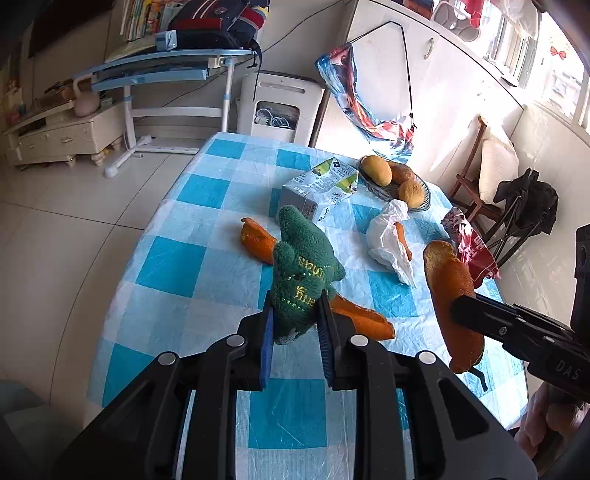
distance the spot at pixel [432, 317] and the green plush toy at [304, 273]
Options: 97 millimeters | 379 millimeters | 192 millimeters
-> 192 millimeters
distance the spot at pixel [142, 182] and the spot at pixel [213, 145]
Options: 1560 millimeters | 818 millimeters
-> 818 millimeters
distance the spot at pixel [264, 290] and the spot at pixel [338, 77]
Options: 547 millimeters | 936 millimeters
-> 936 millimeters
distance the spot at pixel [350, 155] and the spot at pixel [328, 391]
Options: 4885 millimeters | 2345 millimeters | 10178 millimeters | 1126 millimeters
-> 1126 millimeters
